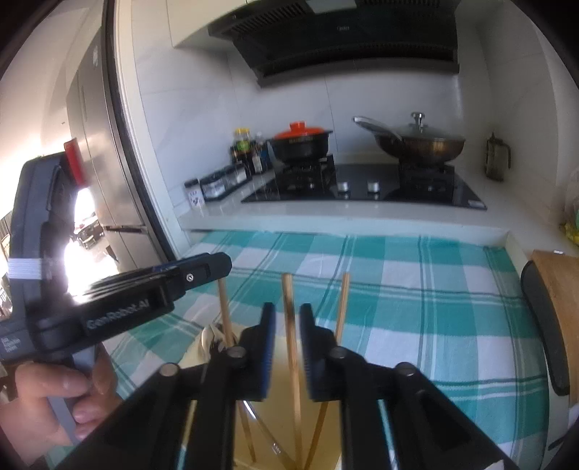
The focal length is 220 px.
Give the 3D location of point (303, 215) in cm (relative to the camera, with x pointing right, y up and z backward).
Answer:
(4.3, 8.8, -55.4)

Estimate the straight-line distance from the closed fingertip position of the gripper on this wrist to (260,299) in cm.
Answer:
28.9

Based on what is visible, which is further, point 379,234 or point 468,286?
point 379,234

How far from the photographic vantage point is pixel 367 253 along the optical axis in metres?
0.457

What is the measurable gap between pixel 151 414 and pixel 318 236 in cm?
52.2

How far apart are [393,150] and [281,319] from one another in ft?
1.835

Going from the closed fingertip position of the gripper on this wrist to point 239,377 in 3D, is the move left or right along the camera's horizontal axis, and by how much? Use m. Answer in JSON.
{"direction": "left", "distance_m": 0.019}

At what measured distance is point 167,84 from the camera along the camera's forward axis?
592mm

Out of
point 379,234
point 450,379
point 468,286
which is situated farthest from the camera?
point 379,234

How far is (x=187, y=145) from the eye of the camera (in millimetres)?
761

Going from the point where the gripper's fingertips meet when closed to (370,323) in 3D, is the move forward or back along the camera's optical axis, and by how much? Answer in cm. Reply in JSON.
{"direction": "forward", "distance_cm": 18.4}

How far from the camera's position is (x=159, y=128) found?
2.043ft

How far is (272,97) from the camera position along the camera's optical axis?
2.971 feet

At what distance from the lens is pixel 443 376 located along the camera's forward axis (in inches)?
7.91

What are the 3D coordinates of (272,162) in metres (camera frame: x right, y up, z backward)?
(-0.072, 0.458, -1.092)

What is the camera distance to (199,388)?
68 millimetres

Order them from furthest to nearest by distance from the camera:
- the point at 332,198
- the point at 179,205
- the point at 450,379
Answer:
the point at 179,205 → the point at 332,198 → the point at 450,379

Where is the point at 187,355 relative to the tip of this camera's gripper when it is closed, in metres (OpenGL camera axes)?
(-0.098, -0.067, -0.057)

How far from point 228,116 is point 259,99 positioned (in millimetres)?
180

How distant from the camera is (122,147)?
0.569 meters

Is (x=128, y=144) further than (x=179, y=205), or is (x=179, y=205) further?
(x=179, y=205)

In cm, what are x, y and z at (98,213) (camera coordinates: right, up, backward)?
(-127.4, 24.8, -109.7)

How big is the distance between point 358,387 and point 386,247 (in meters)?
0.444

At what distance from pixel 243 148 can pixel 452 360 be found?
1085mm

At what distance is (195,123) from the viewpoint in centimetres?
77.3

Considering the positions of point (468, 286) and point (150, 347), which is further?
point (150, 347)

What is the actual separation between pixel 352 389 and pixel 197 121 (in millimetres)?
1016
